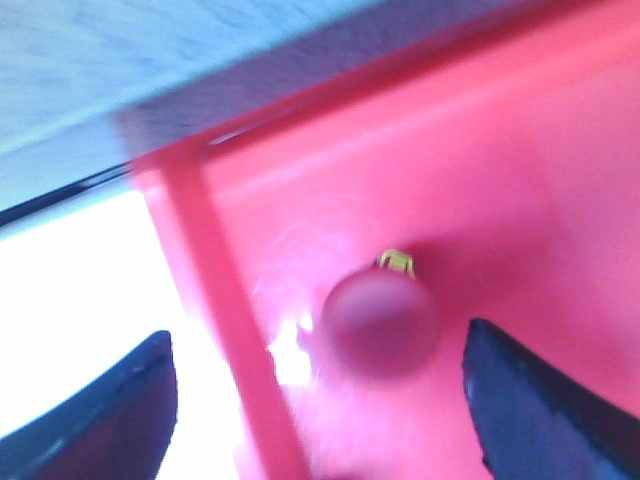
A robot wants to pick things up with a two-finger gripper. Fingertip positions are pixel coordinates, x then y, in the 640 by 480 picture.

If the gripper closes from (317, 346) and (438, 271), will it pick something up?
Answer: Yes

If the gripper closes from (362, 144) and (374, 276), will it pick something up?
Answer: No

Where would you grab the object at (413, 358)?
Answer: [[304, 297], [462, 336]]

